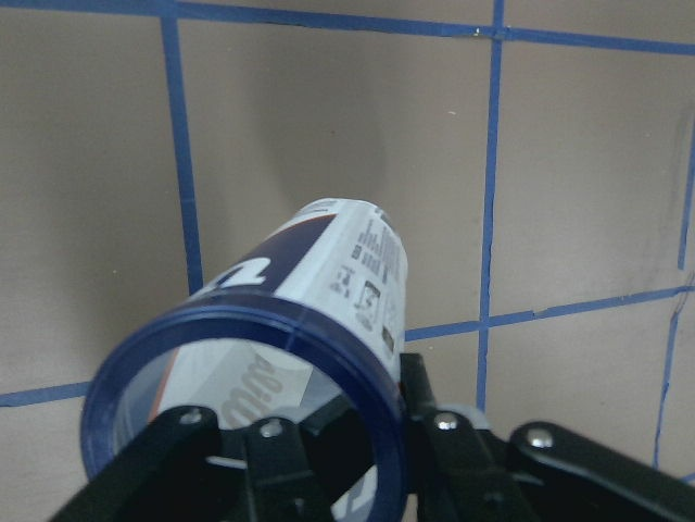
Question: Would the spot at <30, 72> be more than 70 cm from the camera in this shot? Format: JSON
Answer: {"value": false}

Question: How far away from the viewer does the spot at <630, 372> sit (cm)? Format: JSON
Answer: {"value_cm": 53.8}

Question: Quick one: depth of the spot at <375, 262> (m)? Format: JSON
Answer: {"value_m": 0.175}

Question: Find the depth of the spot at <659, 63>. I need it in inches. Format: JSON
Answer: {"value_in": 18.3}

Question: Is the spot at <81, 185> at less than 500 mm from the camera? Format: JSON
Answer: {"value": true}

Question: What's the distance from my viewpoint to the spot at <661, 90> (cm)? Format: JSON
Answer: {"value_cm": 47.3}

